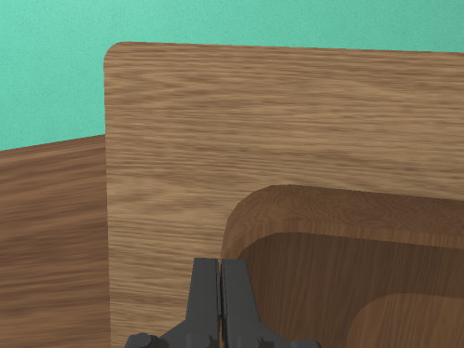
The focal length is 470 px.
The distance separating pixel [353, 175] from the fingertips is 0.115 metres.
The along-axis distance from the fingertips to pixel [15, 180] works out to 0.107 metres.
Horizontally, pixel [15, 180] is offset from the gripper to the left.
